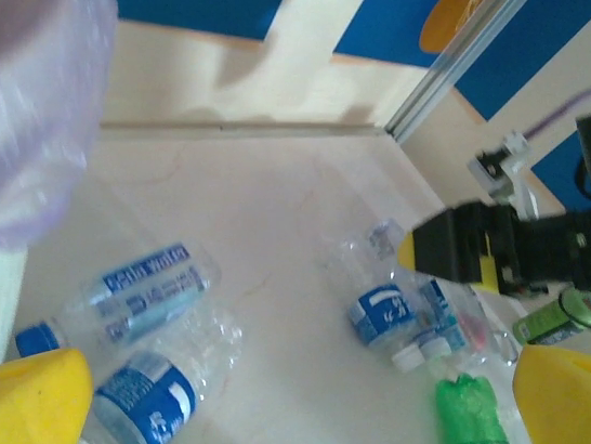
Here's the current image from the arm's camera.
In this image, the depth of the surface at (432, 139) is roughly 836 mm.
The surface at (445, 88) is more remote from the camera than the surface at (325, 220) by 204 mm.
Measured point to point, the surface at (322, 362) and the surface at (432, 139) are 554 mm apart.
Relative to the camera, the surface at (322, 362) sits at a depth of 446 mm.
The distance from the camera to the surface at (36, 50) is 113 mm.
